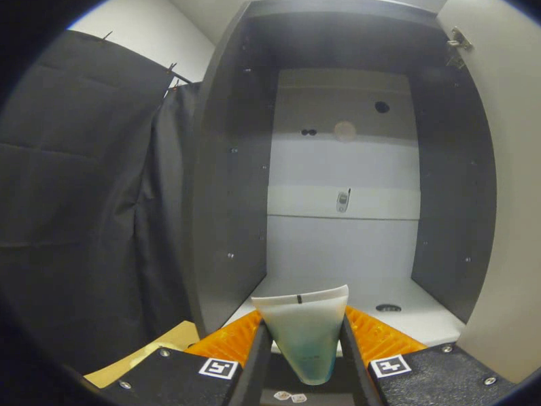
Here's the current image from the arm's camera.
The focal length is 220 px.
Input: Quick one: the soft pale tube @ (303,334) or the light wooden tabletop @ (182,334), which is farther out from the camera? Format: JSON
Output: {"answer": "light wooden tabletop"}
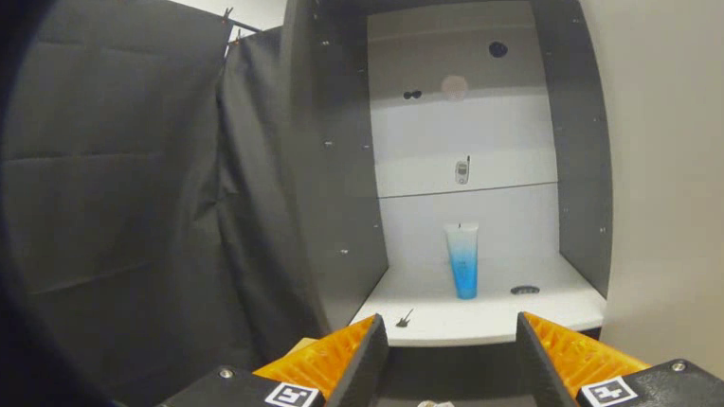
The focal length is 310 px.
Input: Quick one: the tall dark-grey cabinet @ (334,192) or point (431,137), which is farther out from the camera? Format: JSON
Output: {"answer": "point (431,137)"}
